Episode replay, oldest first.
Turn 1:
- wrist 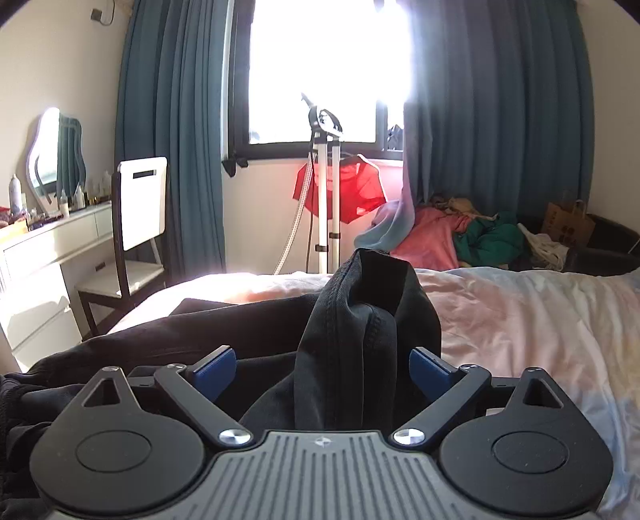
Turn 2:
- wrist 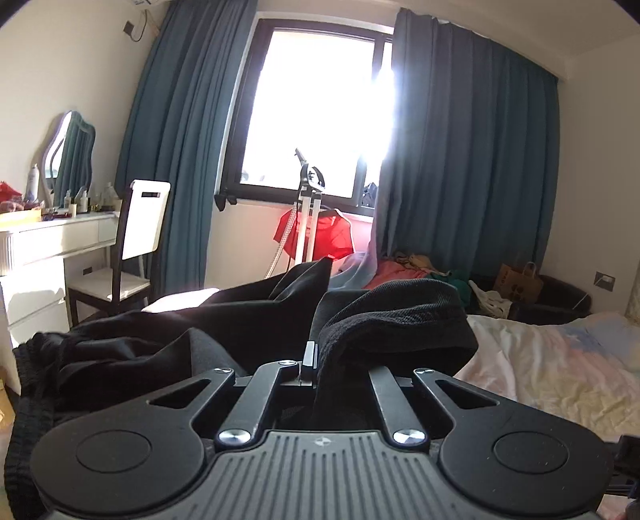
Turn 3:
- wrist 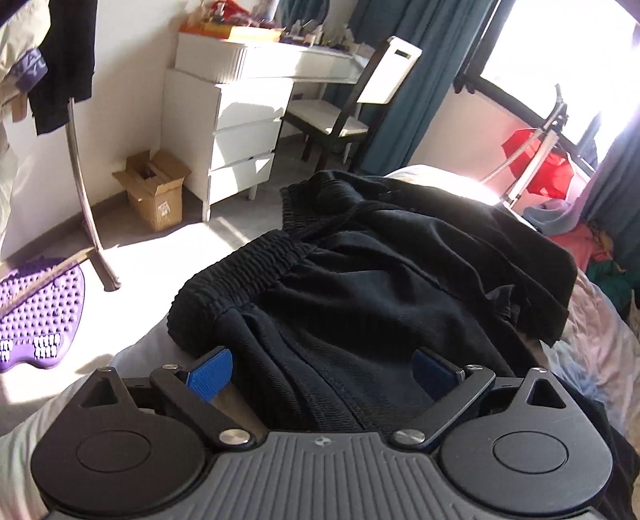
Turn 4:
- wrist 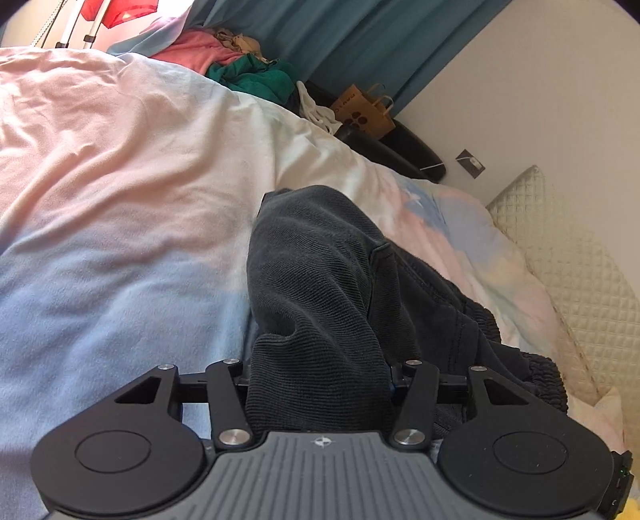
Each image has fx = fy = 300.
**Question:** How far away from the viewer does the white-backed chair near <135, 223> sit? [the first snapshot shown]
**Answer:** 102 cm, roughly.

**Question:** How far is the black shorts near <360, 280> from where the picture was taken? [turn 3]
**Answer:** The depth is 31 cm.

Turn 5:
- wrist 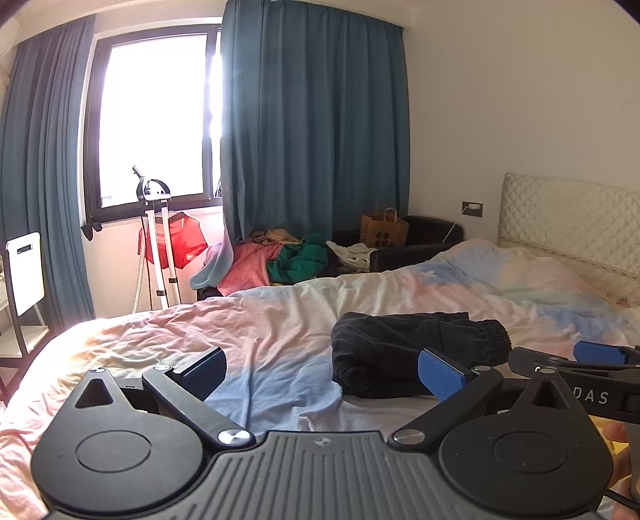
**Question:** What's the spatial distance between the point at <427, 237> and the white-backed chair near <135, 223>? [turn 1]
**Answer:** About 122 cm, straight-line.

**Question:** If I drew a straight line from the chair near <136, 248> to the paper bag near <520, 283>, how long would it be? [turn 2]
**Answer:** They're about 211 cm apart.

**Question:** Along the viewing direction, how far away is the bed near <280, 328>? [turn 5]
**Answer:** The depth is 75 cm.

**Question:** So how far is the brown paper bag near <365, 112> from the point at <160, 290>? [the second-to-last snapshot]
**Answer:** About 145 cm.

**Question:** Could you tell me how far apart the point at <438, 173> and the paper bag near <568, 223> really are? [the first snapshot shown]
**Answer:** 80 cm or so.

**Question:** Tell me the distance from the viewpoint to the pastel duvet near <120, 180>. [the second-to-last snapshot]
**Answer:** About 18 cm from the camera.

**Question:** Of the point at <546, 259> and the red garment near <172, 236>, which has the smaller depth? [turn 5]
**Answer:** The point at <546, 259>.

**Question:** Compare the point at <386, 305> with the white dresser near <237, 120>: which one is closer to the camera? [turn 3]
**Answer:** Going with the point at <386, 305>.

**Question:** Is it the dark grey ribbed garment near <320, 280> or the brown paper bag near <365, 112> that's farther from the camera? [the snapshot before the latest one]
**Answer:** I think the brown paper bag.

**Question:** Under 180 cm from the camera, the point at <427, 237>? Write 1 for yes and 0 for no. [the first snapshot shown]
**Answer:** 1

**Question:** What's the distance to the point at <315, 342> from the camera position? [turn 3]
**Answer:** About 27 cm.

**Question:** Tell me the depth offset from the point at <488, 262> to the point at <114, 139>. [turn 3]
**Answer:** Around 55 cm deeper.

